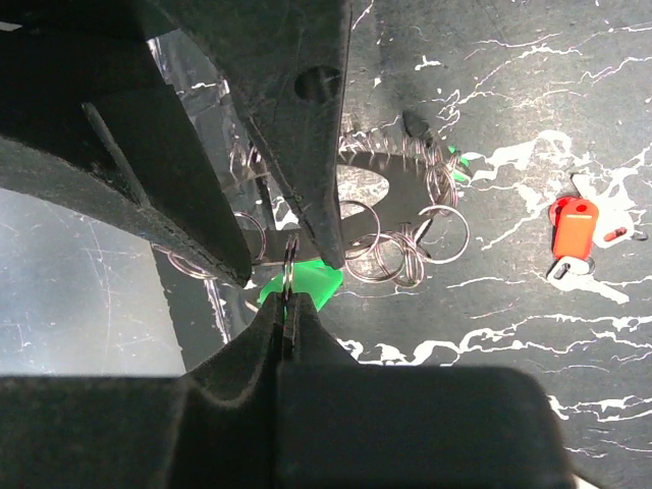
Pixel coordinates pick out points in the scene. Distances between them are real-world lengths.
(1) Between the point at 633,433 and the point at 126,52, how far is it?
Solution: Just about 40 centimetres.
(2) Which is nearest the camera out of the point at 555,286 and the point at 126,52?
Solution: The closer one is the point at 126,52.
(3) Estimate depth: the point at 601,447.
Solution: It's 34 centimetres away.
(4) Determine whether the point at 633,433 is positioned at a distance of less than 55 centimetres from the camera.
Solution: Yes
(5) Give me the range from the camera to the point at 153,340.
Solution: Maybe 44 centimetres.
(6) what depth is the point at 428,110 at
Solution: Looks like 31 centimetres.
